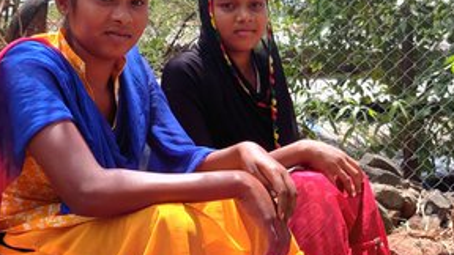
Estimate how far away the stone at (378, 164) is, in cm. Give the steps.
Edges: (359, 160), (400, 170)
True size ≈ 32.9 cm
Size in the image = √((400 − 359)² + (170 − 160)²) = 42 px
Focal length ≈ 840 px
Depth = focal length × true size ÷ size in the image = 840 × 32.9 ÷ 42 = 658.0 cm
